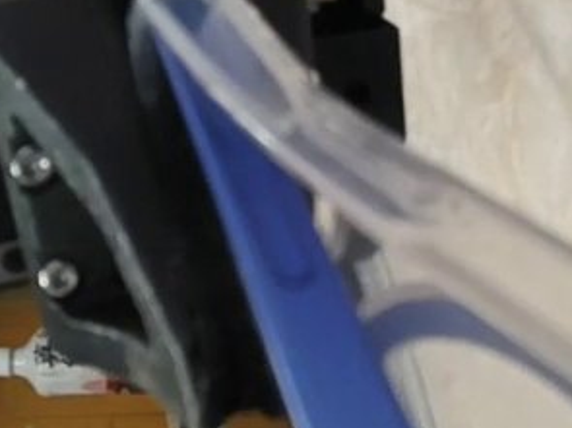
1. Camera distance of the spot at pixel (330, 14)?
It's about 0.195m away.
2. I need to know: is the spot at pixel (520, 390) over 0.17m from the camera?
yep
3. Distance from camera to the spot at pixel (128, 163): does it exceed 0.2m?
nope
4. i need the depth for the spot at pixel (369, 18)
It's about 0.194m away.
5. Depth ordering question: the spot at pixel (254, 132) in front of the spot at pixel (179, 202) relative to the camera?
yep
